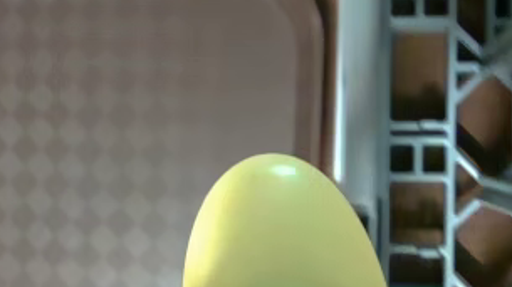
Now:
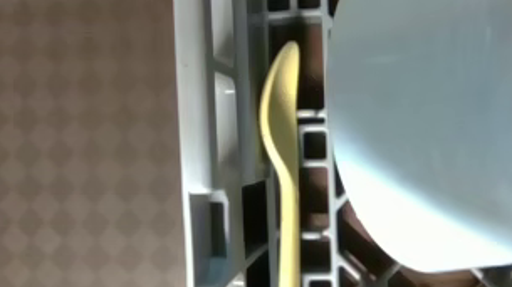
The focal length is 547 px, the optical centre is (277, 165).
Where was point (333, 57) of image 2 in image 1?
out of view
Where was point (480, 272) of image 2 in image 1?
out of view
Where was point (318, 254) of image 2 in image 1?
[429, 273]
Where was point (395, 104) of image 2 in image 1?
out of view
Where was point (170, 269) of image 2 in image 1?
hidden
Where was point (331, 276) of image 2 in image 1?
out of view
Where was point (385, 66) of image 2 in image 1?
out of view
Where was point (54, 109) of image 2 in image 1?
[152, 108]
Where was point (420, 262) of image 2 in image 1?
out of view
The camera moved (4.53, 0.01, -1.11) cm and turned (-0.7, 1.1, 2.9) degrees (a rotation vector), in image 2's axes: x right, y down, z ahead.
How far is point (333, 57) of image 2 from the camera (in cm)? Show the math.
Match in image 1: out of view, so can't triangulate
Depth ≈ 15.1 cm
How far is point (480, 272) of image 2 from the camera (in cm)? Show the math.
Match in image 1: out of view, so can't triangulate
Depth ≈ 23.8 cm
